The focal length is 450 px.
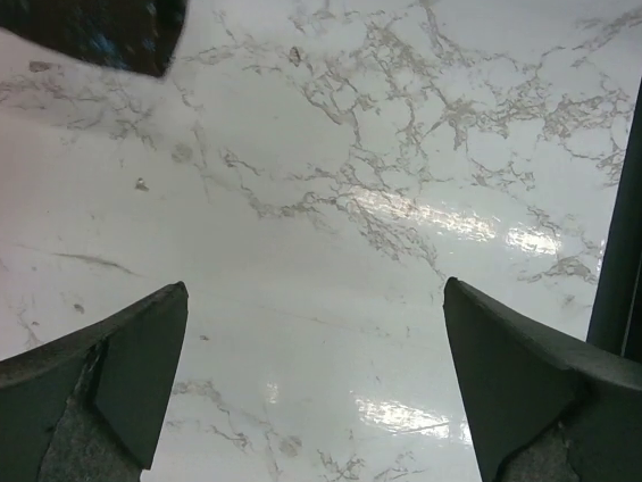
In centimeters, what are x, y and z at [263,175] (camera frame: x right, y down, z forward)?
(-3.7, -4.1, 28.3)

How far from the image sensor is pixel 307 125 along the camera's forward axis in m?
0.286

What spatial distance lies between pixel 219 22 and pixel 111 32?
12.8 cm

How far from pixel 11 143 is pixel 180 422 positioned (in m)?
0.203

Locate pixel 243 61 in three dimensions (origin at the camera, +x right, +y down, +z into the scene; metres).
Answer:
(-0.050, -0.115, 0.286)

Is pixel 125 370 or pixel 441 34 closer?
pixel 125 370

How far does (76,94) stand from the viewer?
0.918 feet

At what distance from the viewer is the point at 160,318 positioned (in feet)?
0.407

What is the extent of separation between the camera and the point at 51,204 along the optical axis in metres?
0.276

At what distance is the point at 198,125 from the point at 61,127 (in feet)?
0.281

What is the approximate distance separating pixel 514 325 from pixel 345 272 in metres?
0.181

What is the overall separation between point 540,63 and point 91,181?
30.2 centimetres

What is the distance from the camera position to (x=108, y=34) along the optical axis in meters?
0.175

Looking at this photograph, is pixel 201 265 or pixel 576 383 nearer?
pixel 576 383

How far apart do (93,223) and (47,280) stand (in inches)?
1.76

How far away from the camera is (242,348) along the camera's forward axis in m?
0.277

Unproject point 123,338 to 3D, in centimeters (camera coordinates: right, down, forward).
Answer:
(-4.5, 2.2, 10.0)

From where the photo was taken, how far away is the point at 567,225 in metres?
0.291

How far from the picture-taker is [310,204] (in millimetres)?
283

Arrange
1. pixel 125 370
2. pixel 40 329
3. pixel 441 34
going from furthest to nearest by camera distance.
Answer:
pixel 441 34 → pixel 40 329 → pixel 125 370

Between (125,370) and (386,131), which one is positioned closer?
(125,370)

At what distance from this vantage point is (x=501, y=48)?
0.295 meters

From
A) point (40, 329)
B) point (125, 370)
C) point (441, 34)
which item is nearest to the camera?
point (125, 370)
